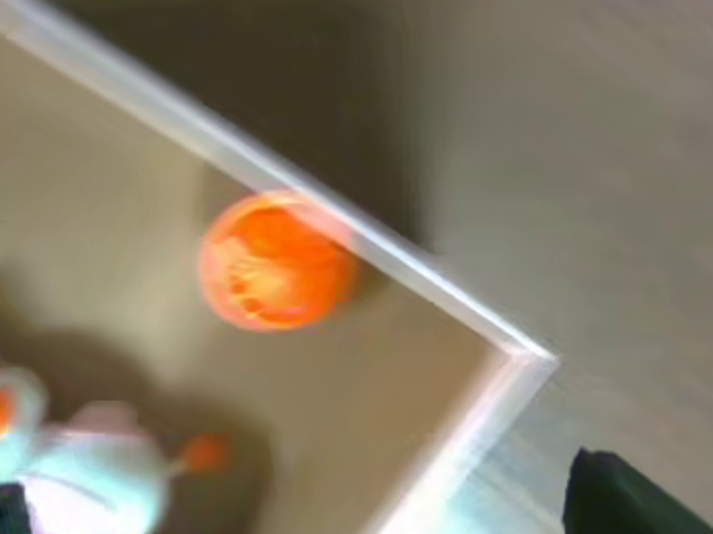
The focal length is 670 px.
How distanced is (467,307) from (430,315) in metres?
0.02

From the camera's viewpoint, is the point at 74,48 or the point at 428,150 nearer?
the point at 74,48

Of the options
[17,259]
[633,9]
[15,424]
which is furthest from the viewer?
[633,9]

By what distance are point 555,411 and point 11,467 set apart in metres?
0.23

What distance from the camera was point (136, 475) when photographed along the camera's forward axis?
0.783ft

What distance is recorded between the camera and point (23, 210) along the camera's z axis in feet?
0.80

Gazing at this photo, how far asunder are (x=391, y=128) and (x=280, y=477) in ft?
0.52

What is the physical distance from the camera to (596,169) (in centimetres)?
28.3

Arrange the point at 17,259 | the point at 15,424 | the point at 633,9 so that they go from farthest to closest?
the point at 633,9, the point at 17,259, the point at 15,424

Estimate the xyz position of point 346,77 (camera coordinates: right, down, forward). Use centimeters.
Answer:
(-0.5, -7.2, 25.5)

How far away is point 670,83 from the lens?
27.9cm

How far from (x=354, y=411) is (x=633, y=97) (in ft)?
0.56

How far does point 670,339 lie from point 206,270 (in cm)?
20.3

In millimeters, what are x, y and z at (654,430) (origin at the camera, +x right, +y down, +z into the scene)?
(133, 74, 320)

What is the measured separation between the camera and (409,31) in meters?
0.26

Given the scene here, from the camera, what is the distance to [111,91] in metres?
0.24

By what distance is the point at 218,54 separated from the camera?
0.24 meters

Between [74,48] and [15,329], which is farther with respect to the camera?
[15,329]

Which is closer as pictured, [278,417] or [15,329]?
[15,329]

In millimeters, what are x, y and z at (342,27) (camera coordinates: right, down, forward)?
(-6, -89, 250)

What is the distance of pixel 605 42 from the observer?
0.27m

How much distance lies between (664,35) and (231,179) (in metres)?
0.17

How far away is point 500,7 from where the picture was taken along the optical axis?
0.26m
